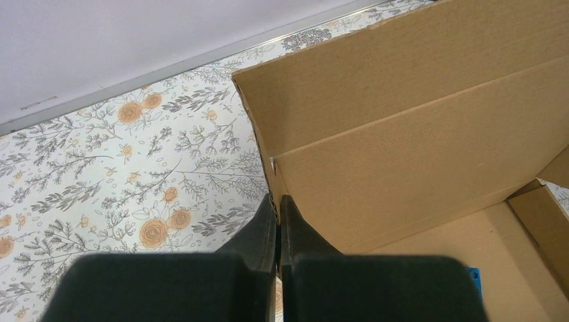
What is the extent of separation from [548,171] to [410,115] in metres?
0.23

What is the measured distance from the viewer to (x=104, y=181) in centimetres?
42.2

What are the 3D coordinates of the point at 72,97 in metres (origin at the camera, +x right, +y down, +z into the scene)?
(-0.365, -0.114, 0.489)

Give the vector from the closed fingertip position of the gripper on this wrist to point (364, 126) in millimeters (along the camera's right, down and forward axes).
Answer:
(44, -39, 5)

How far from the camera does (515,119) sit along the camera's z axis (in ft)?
0.63

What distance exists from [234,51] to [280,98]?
0.40m

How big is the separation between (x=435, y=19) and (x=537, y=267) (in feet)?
1.16

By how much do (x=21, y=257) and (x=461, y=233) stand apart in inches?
23.01

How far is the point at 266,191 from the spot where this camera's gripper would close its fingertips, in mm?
244

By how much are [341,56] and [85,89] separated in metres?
0.53

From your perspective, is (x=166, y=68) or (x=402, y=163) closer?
(x=402, y=163)

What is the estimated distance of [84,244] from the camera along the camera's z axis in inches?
15.46

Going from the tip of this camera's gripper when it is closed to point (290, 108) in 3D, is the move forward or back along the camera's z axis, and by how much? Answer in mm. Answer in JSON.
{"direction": "back", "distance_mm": 19}

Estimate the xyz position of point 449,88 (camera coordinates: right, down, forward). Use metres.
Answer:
(0.085, -0.039, 0.150)

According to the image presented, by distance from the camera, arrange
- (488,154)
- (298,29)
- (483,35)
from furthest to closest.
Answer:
(298,29), (488,154), (483,35)

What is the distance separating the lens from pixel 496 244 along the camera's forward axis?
0.34 meters

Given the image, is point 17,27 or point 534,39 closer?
point 534,39

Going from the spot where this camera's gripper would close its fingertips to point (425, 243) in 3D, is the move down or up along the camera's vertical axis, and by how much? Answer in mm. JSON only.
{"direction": "down", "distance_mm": 78}

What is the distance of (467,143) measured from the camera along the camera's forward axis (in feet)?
0.67

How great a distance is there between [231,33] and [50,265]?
17.22 inches

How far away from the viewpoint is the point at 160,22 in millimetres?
427

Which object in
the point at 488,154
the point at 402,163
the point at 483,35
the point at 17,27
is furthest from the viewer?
the point at 17,27

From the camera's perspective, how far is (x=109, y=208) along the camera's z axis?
1.334ft

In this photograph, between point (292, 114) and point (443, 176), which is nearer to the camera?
point (292, 114)

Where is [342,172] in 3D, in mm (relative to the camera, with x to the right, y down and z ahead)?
(36, 5, 185)

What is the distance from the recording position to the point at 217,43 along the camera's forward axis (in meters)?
0.49

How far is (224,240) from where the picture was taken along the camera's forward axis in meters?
0.37
